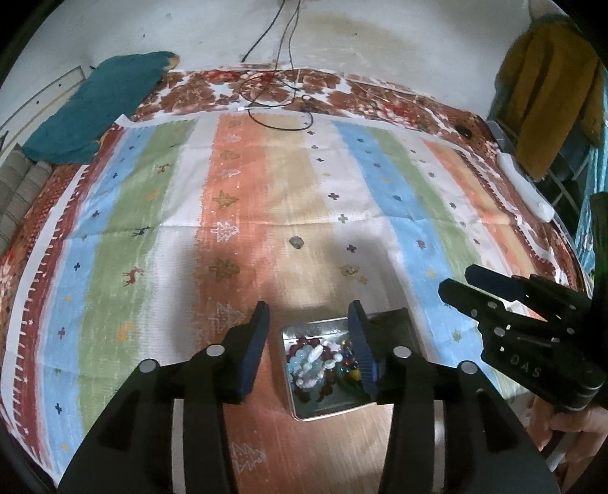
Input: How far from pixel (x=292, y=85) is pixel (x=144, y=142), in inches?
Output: approx. 21.3 in
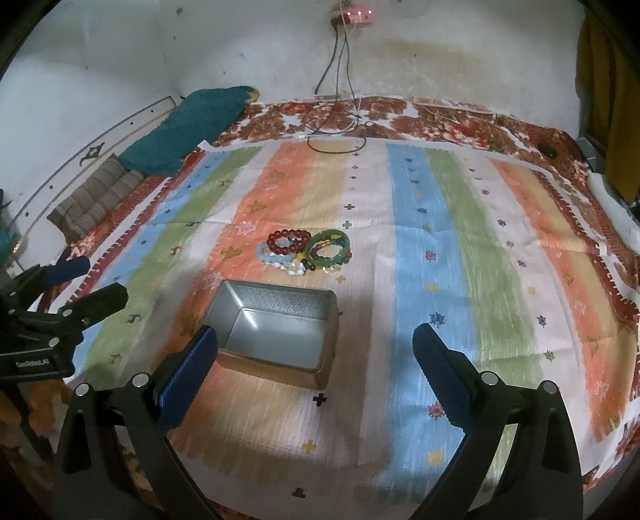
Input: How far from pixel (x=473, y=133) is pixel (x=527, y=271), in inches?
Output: approx. 24.6 in
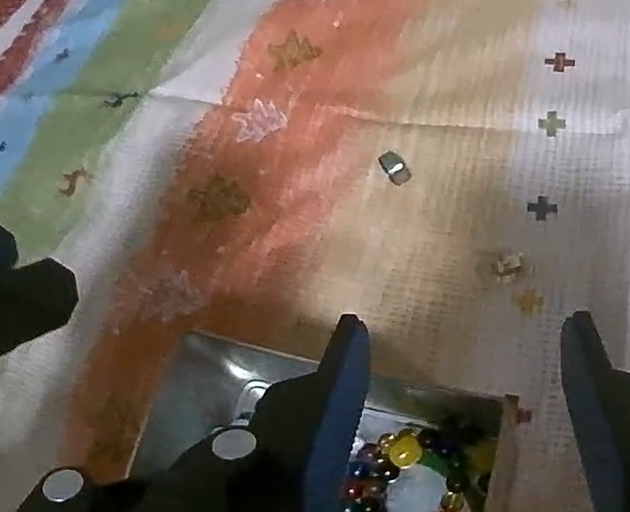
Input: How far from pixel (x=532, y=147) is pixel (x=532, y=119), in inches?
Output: approx. 0.8 in
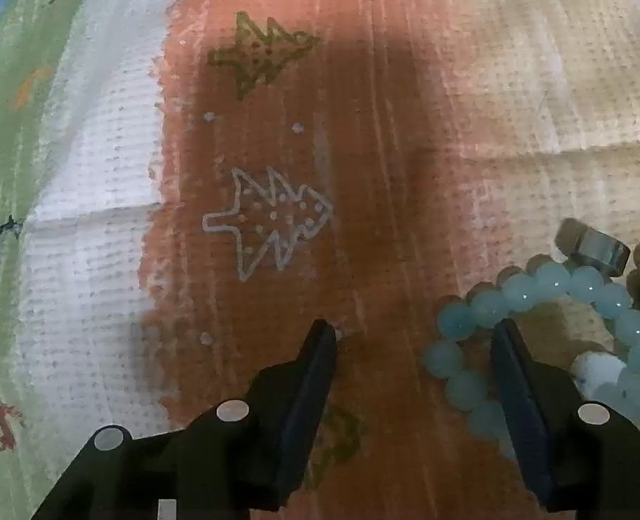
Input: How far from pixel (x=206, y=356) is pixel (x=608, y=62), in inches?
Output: approx. 6.9 in
